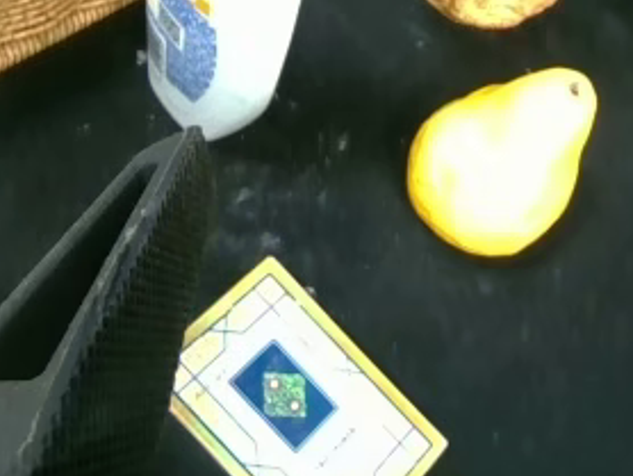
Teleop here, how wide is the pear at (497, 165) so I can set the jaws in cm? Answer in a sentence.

The pear at (497, 165) has a width of 6.5 cm.

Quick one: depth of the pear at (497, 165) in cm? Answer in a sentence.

The pear at (497, 165) is at a depth of 28.1 cm.

